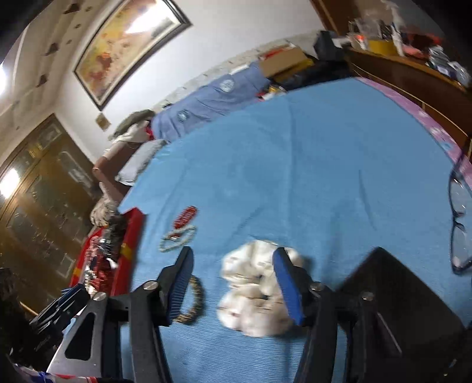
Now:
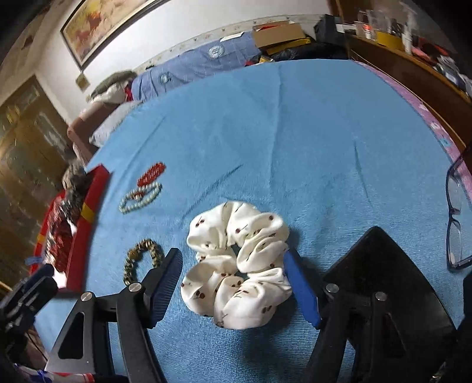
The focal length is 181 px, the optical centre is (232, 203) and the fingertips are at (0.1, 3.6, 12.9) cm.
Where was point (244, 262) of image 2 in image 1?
[267, 288]
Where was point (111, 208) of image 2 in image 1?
[150, 248]
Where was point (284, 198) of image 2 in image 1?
[299, 231]
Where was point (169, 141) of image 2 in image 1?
[197, 184]
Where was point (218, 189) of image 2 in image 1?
[244, 229]
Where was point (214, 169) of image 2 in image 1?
[240, 210]
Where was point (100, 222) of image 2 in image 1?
[139, 259]
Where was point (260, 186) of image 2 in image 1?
[279, 223]
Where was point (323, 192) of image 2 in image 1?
[332, 222]
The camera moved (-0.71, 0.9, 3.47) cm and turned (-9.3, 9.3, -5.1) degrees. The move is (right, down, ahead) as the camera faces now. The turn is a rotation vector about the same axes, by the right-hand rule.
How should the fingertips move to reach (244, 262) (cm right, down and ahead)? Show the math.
Same point in image 1: (267, 288)
Lens distortion: too large to triangulate
Estimated depth: about 10.4 cm
Right of the camera = (x - centre x) * depth / focal length = (244 - 232) * 10.4 / 181 = 0.7 cm
Down from the camera = (y - centre y) * depth / focal length = (262 - 203) * 10.4 / 181 = 3.4 cm
From the fingertips = (right, down, depth) - fingertips = (0.7, 3.4, 10.4) - (0.1, 3.6, 12.9) = (0.6, -0.2, -2.5) cm
Between the fingers? yes
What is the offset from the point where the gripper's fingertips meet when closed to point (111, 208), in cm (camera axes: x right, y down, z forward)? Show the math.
Same point in image 1: (150, 248)
Lens distortion: too large to triangulate
Estimated depth: about 24.1 cm
Right of the camera: about -19.2 cm
Down from the camera: about 0.8 cm
From the fingertips = (right, down, depth) - fingertips = (-19.2, 0.8, 24.1) - (0.1, 3.6, 12.9) = (-19.3, -2.8, 11.2) cm
Between the fingers? no
